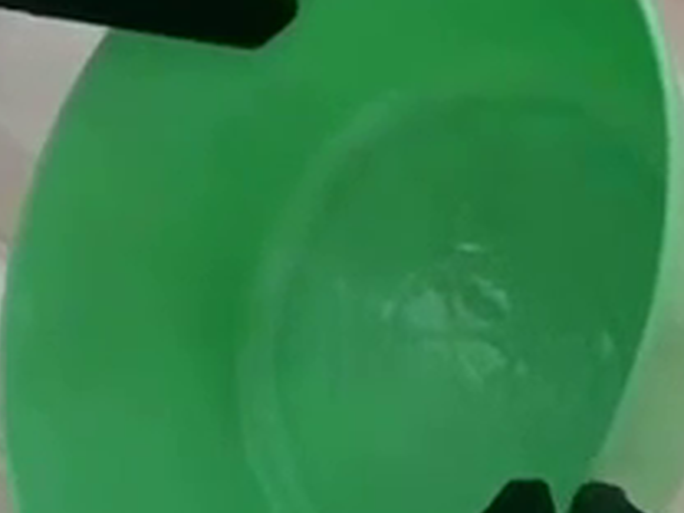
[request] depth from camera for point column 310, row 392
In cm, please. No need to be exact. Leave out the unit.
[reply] 19
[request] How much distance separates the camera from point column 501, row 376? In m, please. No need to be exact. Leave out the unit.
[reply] 0.17
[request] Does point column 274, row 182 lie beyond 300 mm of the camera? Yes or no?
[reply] No
